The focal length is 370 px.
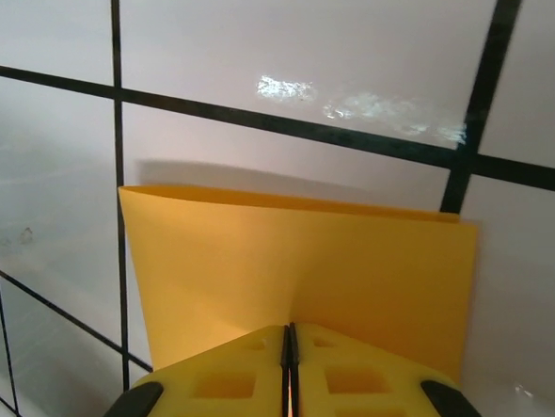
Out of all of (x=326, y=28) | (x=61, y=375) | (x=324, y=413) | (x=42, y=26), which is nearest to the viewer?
(x=324, y=413)

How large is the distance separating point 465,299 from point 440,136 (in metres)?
0.034

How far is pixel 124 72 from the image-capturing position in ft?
0.363

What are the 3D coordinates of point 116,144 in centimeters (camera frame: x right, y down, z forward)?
(-5.2, -2.1, 12.1)

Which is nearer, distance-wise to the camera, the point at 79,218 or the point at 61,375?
the point at 79,218

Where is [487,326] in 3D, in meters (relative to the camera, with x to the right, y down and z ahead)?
(0.044, 0.024, 0.076)

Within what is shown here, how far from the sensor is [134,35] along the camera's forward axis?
105 millimetres

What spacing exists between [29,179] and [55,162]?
2.2 cm

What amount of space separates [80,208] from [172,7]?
0.271 ft

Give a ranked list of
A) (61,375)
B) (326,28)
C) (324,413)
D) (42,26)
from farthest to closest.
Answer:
(61,375) → (42,26) → (326,28) → (324,413)

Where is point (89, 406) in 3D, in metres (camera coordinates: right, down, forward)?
(-0.089, 0.094, 0.176)

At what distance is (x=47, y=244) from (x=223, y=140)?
10.8cm

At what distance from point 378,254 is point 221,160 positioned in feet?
0.157

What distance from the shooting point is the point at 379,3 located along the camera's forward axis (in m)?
0.071

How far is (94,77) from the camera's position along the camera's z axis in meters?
0.118

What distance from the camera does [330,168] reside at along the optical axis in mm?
85

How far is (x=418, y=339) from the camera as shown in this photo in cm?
8.4

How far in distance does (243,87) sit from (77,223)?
0.305ft

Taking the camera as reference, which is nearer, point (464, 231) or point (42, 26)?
point (464, 231)

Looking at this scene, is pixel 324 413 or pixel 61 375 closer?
pixel 324 413

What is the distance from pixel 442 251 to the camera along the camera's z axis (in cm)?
7.6

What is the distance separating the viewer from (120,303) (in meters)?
0.141

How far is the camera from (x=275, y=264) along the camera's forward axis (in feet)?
0.309
